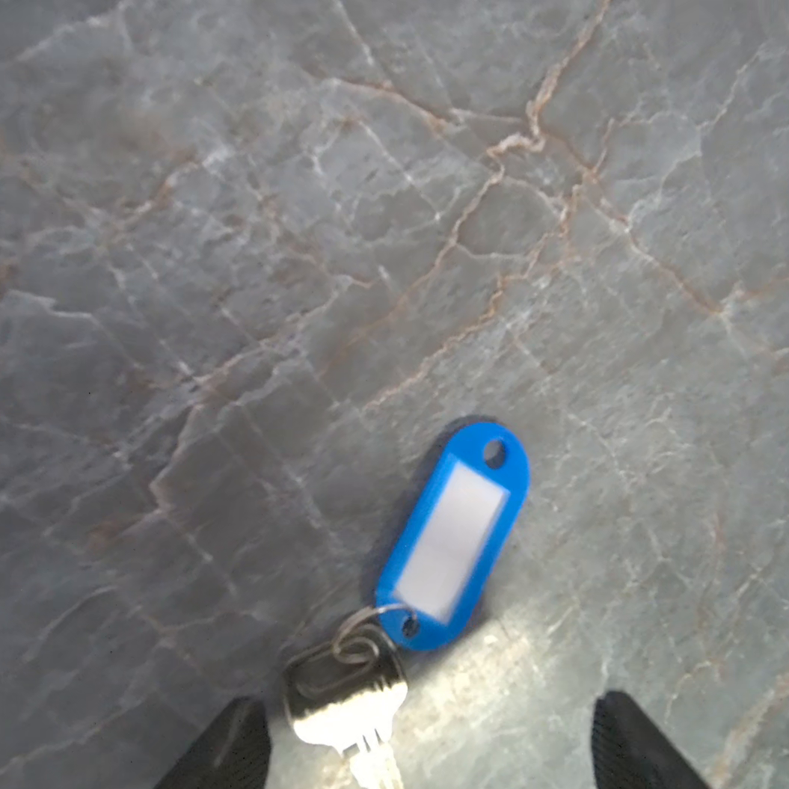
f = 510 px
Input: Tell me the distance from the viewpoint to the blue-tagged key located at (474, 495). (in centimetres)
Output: I'd estimate 10.9 centimetres.
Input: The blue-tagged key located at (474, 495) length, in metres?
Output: Estimated 0.049 metres.
